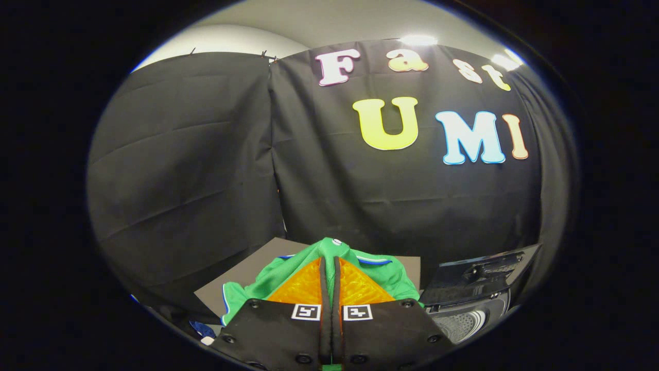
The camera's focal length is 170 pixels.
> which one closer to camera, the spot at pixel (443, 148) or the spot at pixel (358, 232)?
The spot at pixel (443, 148).
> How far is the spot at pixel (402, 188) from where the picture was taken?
782 mm.
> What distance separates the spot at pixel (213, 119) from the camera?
523 mm.
